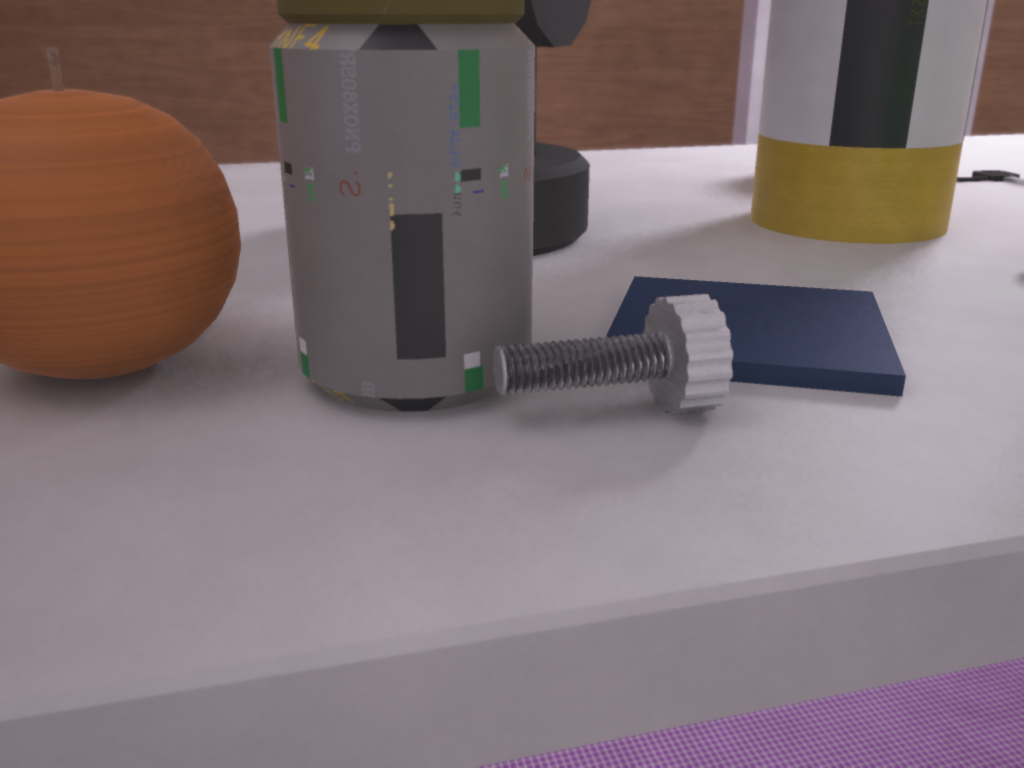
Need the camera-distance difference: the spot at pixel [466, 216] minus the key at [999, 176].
-33.0cm
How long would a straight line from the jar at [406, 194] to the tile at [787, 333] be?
12.4cm
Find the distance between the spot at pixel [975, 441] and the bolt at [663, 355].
7.4cm
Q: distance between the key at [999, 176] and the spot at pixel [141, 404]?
50.2cm
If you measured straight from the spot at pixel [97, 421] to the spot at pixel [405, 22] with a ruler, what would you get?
11.9cm
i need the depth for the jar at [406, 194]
20.5cm
